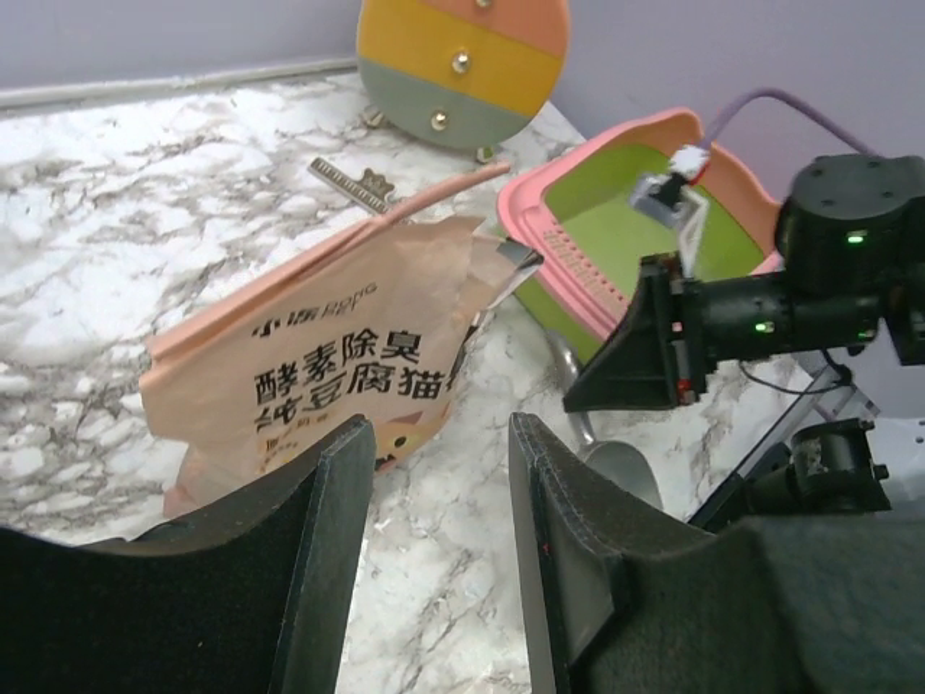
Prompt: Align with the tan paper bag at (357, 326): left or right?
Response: Going by the photo, left.

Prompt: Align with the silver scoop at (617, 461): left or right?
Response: Going by the photo, right.

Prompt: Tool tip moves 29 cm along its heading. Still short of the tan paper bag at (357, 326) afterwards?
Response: nope

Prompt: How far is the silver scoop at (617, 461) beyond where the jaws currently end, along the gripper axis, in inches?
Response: About 5.3 in, forward only.

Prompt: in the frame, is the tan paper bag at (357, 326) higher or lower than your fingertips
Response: The tan paper bag at (357, 326) is higher in the frame.

